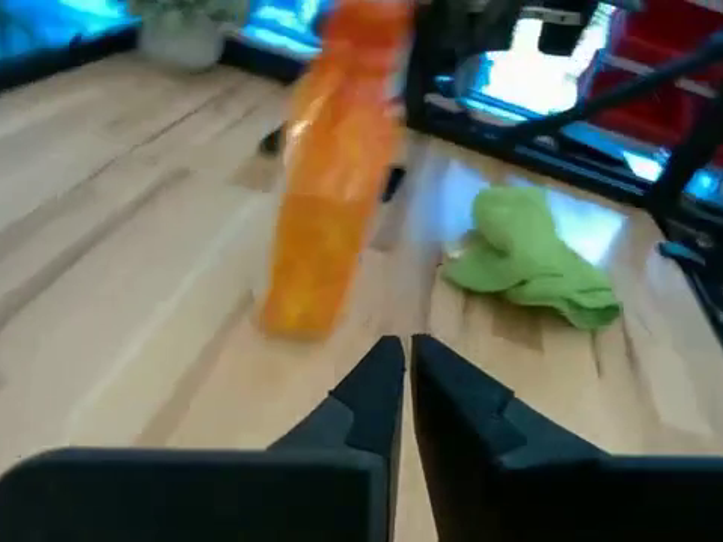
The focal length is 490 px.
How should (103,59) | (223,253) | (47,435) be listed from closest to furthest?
(47,435) < (223,253) < (103,59)

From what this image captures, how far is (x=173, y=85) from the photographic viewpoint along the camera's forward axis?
60.7 cm

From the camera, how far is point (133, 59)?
2.087 feet

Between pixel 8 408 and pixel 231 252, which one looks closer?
pixel 8 408

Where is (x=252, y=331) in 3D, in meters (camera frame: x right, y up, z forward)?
(-0.075, -0.042, 0.333)

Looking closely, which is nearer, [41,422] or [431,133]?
[41,422]

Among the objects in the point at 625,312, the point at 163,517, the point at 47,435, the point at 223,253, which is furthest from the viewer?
the point at 625,312

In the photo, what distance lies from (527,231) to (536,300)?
0.061m

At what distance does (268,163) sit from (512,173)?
0.334 m

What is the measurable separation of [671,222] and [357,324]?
1.754 feet

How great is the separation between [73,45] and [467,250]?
20.40 inches

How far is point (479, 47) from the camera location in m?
0.393

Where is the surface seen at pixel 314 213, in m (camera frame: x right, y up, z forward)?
(-0.026, 0.032, 0.269)

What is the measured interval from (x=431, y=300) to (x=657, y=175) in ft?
1.506

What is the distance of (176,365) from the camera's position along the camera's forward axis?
29.8 centimetres

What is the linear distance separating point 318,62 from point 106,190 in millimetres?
246

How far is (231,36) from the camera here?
69.3cm

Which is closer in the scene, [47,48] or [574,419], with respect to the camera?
[574,419]

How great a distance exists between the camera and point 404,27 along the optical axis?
10.01 inches

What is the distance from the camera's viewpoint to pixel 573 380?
14.78 inches

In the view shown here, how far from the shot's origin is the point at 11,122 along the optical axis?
452 millimetres

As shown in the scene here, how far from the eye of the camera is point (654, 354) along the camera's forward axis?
426 mm

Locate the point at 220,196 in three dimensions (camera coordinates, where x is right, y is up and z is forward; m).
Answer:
(-0.128, 0.068, 0.445)
